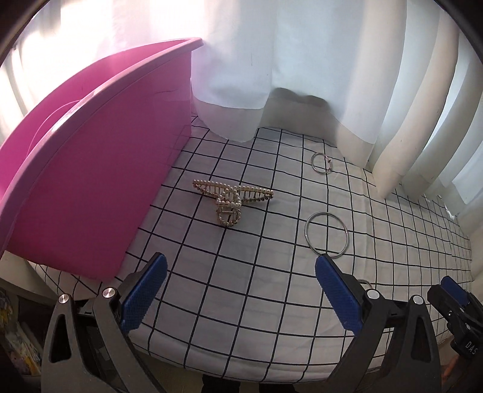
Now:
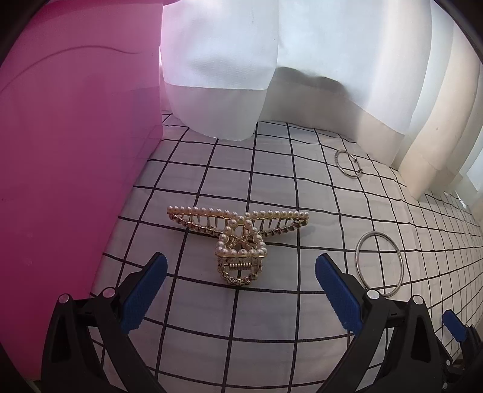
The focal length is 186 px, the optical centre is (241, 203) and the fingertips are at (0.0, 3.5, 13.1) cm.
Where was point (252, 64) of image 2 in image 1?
[253, 91]
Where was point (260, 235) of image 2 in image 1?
[241, 199]
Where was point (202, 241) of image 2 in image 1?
[210, 201]
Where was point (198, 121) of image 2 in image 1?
[215, 126]
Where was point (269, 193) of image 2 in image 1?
[254, 178]
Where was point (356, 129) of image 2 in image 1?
[335, 137]
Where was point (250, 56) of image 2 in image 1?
[251, 86]
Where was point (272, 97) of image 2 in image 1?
[270, 110]
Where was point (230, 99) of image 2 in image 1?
[237, 115]
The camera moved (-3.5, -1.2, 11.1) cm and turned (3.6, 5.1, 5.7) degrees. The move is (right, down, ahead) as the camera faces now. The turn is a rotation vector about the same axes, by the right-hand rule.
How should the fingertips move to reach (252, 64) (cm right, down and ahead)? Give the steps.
In image 1: (253, 91)
Lens distortion: too large to triangulate
Depth: about 15.9 cm
Right of the camera: about 1.2 cm
Down from the camera: about -14.9 cm
From the fingertips = (right, down, depth) - fingertips = (1.2, -14.9, 15.9) - (0.0, 3.5, 13.1) = (1.2, -18.4, 2.8) cm
Between the fingers? no
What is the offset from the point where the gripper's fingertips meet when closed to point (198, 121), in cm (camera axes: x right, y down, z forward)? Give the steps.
In image 1: (215, 126)
Lens distortion: small
With the camera's turn undone = (215, 126) rotated by (-3.6, -5.1, -5.7) degrees = (192, 142)
Parallax in y = 142 - 121 = 21 px
Pixels from centre = 142 - 203 = -61 px
Depth = (focal length * move down - pixels from centre * move ahead) / parallax = (186 * (-1.2) - (-61) * 11.1) / 21 = (-223.2 - (-677.1)) / 21 = 453.9 / 21 = 21.6 cm
Right of the camera: about -5.5 cm
Down from the camera: about -10.4 cm
From the fingertips = (right, down, depth) - fingertips = (-5.5, -10.4, 21.6) - (0.0, 3.5, 13.1) = (-5.5, -13.9, 8.5) cm
Between the fingers? no
